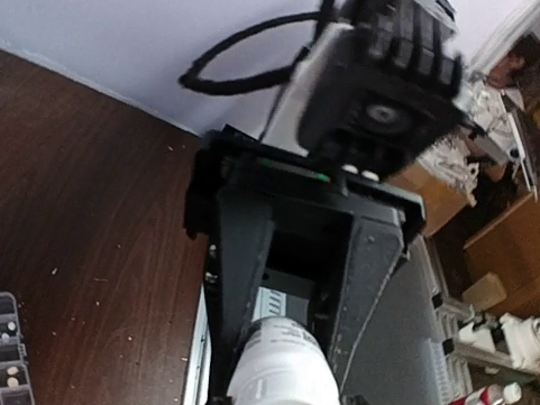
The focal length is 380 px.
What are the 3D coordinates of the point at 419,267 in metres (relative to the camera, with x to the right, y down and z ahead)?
(0.339, 0.146, 0.805)

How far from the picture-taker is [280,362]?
0.306ft

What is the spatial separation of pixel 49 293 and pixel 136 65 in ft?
1.523

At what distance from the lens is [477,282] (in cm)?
237.9

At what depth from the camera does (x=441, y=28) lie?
0.079 meters

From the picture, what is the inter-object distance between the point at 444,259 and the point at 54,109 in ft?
8.563

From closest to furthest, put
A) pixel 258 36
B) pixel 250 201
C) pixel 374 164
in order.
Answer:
pixel 374 164 → pixel 250 201 → pixel 258 36

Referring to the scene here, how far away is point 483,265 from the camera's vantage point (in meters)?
2.593

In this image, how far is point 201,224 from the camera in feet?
0.570

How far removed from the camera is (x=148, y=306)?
427mm

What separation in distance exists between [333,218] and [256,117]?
617mm

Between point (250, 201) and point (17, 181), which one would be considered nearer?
point (250, 201)

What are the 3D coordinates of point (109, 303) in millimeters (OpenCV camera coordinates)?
(-187, 115, 403)

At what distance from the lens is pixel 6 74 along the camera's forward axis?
1.727ft

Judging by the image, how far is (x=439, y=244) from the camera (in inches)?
103.78

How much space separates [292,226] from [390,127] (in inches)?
2.39

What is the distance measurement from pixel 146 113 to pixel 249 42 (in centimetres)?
22.6

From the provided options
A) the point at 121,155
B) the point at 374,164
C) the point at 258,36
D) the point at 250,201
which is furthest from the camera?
the point at 258,36

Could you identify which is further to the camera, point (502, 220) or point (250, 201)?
point (502, 220)

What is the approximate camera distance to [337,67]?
80 mm

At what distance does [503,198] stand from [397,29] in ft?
11.417

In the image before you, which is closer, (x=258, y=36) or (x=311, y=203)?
(x=311, y=203)

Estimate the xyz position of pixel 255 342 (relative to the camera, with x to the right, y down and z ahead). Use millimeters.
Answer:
(-5, 43, 109)
